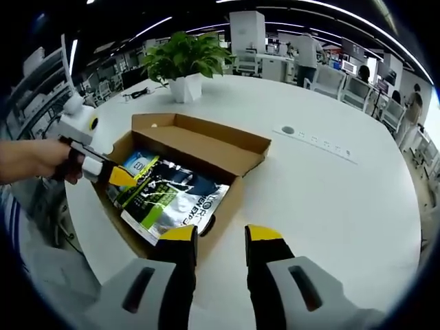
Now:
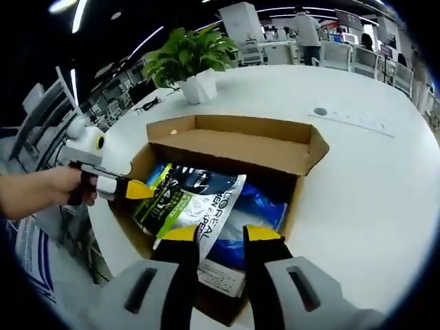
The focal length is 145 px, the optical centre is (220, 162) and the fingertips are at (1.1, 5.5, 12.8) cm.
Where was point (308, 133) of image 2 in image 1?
[265, 146]
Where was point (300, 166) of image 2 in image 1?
[242, 169]
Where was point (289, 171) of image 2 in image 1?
[233, 172]
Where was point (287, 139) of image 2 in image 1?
[247, 148]
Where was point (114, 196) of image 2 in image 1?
[97, 179]
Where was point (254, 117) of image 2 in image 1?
[225, 126]
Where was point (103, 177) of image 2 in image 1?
[90, 157]
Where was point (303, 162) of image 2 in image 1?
[246, 166]
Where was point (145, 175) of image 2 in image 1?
[123, 158]
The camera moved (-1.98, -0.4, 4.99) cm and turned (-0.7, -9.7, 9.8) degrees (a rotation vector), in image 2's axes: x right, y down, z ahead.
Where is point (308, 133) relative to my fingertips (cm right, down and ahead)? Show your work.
Same point in image 1: (265, 146)
Lens distortion: too large to triangulate
Depth ≈ 23.2 cm
Right of the camera ≈ 16.4 cm
Down from the camera ≈ -5.4 cm
From the fingertips = (right, down, depth) - fingertips = (16.4, -5.4, 23.2) - (1.1, 5.5, 12.8) = (15.3, -10.9, 10.4) cm
Between the fingers? no
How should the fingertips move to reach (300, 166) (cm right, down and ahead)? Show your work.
Same point in image 1: (242, 169)
Lens distortion: too large to triangulate
Depth ≈ 14.4 cm
Right of the camera ≈ 8.8 cm
Down from the camera ≈ 0.5 cm
From the fingertips = (right, down, depth) - fingertips = (8.8, 0.5, 14.4) - (1.1, 5.5, 12.8) = (7.7, -5.0, 1.6) cm
Between the fingers? no
